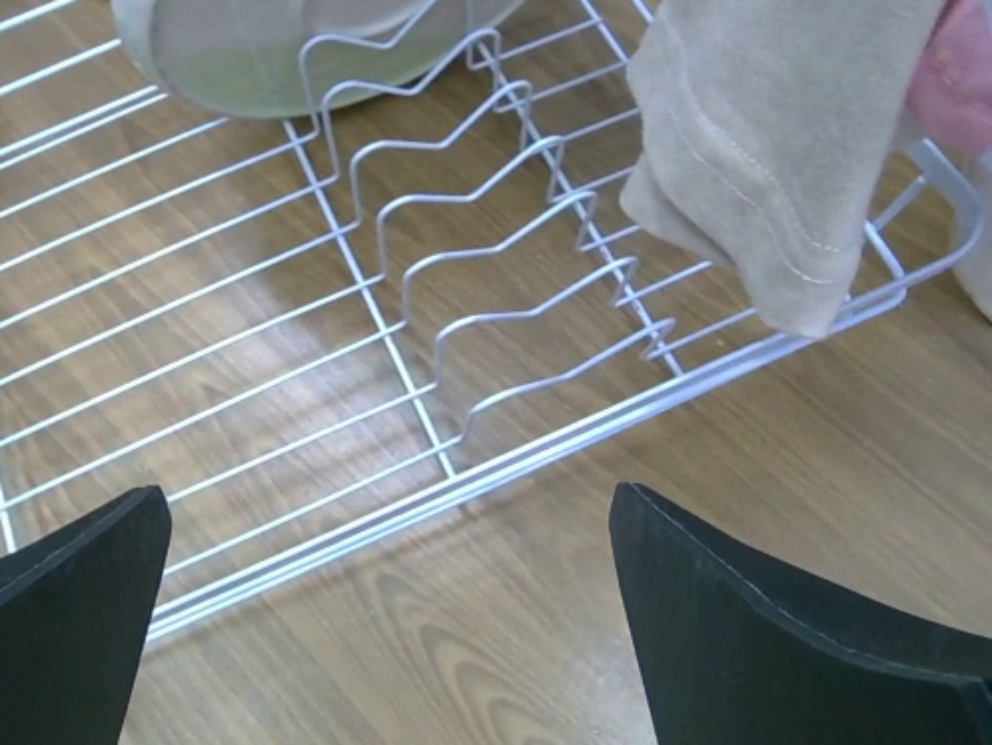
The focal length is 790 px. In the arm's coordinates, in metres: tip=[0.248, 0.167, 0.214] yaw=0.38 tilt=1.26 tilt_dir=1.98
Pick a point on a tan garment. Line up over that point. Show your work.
Tan garment: at (773, 66)
Where the gripper would land: (444, 621)
Error right in the picture ≈ 0.080 m
Error up in the picture ≈ 0.081 m
Picture right, in the arm's axes = (cos(yaw), sin(yaw)) = (cos(0.38), sin(0.38)) = (0.929, 0.371)
Picture up, in the arm's axes = (-sin(yaw), cos(yaw)) = (-0.371, 0.929)
Move = error right · picture right + error up · picture up = 0.080 · (0.929, 0.371) + 0.081 · (-0.371, 0.929) = (0.044, 0.105) m
Target = tip + move = (0.248, 0.167) + (0.044, 0.105) = (0.292, 0.272) m
Distance to move = √(0.044² + 0.105²) = 0.114 m
Already lined up (within 0.02 m)? 0.114 ≥ 0.02, so no
